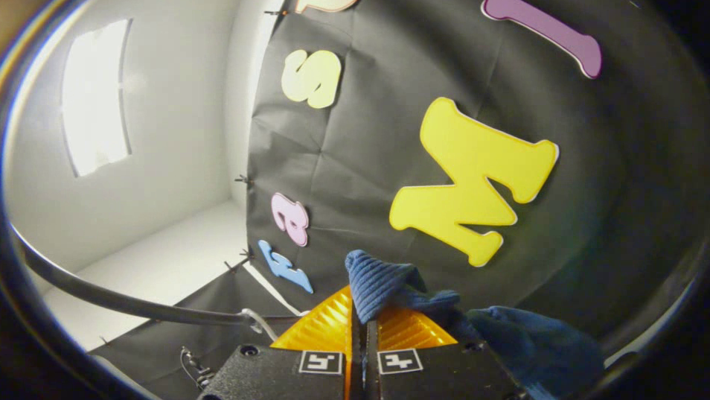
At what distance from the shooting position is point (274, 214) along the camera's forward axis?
963 mm

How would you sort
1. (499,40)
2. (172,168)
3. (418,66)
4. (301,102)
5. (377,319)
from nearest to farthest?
1. (377,319)
2. (499,40)
3. (418,66)
4. (301,102)
5. (172,168)

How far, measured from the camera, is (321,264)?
849mm

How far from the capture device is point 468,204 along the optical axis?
458 mm

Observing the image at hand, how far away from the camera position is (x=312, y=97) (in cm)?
67.3

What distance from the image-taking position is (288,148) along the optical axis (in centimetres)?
80.6

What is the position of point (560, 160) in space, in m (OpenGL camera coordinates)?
(0.380, 0.076, -0.314)

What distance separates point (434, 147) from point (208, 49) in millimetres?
1833

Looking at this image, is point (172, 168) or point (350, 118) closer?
point (350, 118)

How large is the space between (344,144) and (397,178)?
195mm

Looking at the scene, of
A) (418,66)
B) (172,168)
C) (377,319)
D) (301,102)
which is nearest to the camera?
(377,319)

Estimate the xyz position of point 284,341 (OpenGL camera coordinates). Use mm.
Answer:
(-30, -69, -82)

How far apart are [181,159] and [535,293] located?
221.8 cm

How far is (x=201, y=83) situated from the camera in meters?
1.318

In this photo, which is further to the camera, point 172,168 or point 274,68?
point 172,168

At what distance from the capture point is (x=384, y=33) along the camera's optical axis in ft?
1.487

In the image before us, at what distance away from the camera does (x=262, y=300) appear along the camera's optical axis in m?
1.071

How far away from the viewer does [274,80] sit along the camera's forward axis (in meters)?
0.756

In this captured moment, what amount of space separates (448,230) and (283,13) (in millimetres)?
1046

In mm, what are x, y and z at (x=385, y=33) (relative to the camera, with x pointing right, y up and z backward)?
(72, 465, -452)

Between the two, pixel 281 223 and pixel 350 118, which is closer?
pixel 350 118

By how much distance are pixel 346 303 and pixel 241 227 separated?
6.515ft

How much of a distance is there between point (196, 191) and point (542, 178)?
227.0 centimetres
